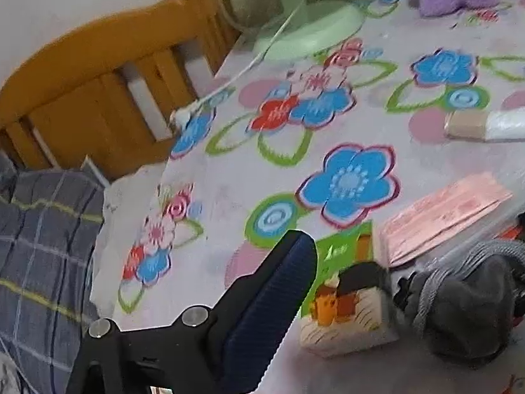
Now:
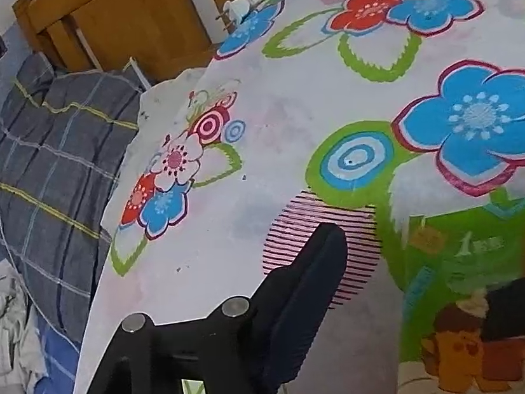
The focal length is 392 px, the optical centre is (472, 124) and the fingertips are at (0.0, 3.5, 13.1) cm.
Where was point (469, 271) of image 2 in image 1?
[330, 265]
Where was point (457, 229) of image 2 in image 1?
[327, 245]
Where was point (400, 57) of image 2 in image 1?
[298, 147]
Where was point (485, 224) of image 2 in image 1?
[339, 240]
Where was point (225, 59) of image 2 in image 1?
[179, 158]
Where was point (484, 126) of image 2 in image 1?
[351, 188]
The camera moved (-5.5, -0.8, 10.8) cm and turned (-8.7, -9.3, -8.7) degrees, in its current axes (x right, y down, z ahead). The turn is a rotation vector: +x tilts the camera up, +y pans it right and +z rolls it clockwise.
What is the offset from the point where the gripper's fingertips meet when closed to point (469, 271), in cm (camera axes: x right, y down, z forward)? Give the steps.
Same point in image 1: (330, 265)
Lens distortion: too large to triangulate
Depth by eye ≈ 11.7 cm
Right of the camera ≈ -0.1 cm
Down from the camera ≈ 4.6 cm
Offset = (right, down, depth) − fingertips = (-0.1, 4.6, 11.7) − (0.0, 3.5, 13.1) = (-0.1, 1.1, -1.4) cm
If I closed now, would that point be between the fingertips? yes
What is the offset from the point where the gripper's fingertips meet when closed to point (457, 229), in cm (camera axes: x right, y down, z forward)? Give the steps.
Same point in image 1: (327, 245)
Lens distortion: too large to triangulate
Depth by eye ≈ 13.0 cm
Right of the camera = (x − centre x) × depth / focal length = (457 − 472) × 13.0 / 392 = -0.5 cm
Down from the camera = (y − centre y) × depth / focal length = (229 − 124) × 13.0 / 392 = 3.5 cm
Offset = (right, down, depth) − fingertips = (-0.5, 3.5, 13.0) − (0.0, 3.5, 13.1) = (-0.5, 0.0, -0.1) cm
If I closed now, would that point be between the fingertips? yes
